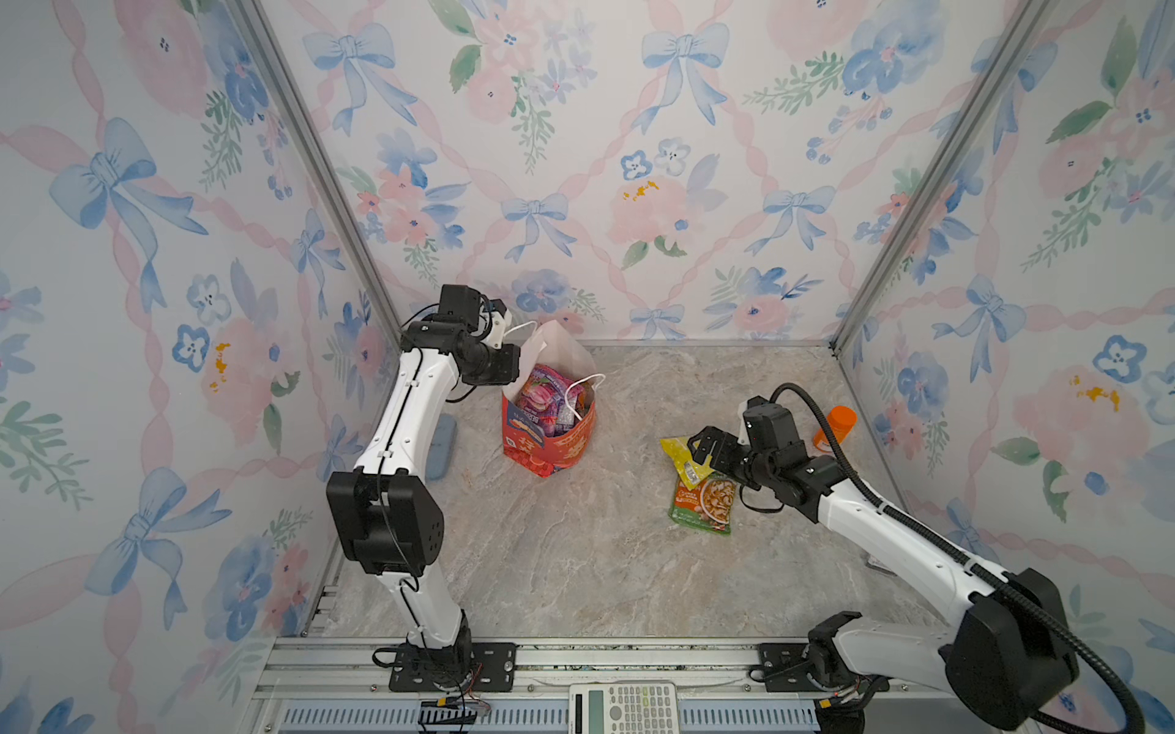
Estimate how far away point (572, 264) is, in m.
1.082
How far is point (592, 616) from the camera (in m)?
0.810
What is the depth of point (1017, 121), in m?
0.750
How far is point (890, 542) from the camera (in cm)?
50.0
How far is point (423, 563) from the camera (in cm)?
50.2
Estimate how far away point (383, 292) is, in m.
1.119
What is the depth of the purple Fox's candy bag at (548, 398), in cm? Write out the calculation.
Physical size ≈ 10.1 cm
Edges: (537, 422), (560, 375)
Size in pixels = √((560 - 537)² + (422 - 375)²) = 52 px
Focal length ≈ 460 px
Distance = focal length · physical size / size in pixels = 460 · 10.1 / 52 = 89.3 cm
